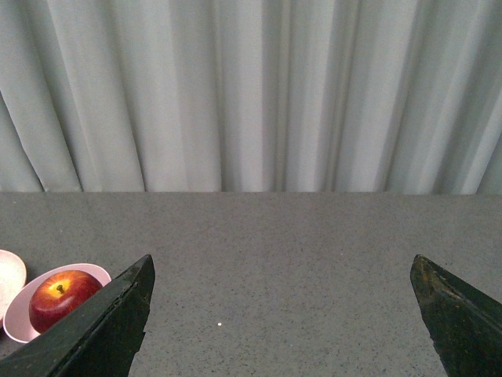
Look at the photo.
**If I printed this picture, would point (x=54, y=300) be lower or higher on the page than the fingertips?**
Lower

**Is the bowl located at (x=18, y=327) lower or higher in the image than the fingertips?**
Lower

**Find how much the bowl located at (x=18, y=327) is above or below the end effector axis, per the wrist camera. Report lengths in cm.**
26.0 cm down

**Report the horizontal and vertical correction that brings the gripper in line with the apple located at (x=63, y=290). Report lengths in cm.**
22.3 cm left, then 20.6 cm down

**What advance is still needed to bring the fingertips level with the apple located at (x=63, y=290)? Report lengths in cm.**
Approx. 17.4 cm

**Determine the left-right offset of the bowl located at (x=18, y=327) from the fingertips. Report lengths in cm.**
29.0 cm left

